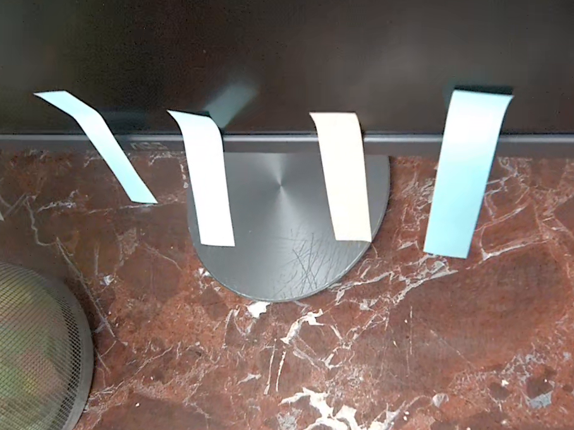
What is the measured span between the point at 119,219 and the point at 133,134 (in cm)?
26.2

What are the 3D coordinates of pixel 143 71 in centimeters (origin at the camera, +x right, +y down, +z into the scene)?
(-5.4, -5.1, 17.4)

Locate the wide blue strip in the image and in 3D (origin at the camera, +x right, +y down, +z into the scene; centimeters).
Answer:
(465, 171), at (7.0, -1.6, 16.2)

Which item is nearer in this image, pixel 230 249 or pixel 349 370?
pixel 349 370

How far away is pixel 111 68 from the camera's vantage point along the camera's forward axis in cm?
17.7

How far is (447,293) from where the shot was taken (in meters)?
0.325

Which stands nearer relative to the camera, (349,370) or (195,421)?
(349,370)

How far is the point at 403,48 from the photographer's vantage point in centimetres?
13.0

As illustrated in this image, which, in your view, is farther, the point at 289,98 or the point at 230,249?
the point at 230,249

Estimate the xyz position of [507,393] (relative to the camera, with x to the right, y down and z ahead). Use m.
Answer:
(0.161, 0.122, 0.288)

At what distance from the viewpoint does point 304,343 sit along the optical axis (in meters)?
0.358

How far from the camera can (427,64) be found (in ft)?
0.440

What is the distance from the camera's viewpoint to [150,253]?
0.447 m

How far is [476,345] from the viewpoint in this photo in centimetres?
30.6

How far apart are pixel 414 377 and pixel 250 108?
23.6 centimetres

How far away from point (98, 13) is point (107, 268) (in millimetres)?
357

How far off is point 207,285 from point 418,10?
33.6 cm

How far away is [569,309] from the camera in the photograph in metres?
0.288
